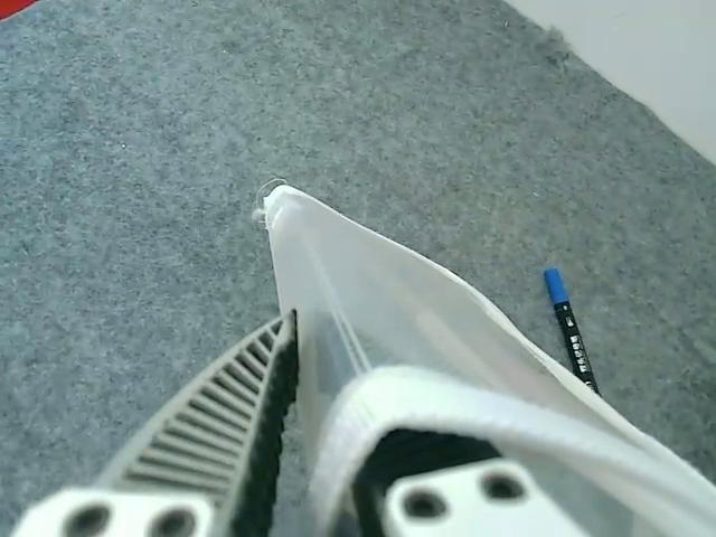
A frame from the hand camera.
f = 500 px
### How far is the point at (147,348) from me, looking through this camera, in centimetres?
~30.5 centimetres

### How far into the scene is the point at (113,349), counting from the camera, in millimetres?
~302 millimetres

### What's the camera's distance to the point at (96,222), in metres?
~0.332 metres

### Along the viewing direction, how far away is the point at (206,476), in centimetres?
~8.5 centimetres

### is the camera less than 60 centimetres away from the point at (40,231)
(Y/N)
Y

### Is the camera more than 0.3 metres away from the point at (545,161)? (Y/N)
Y

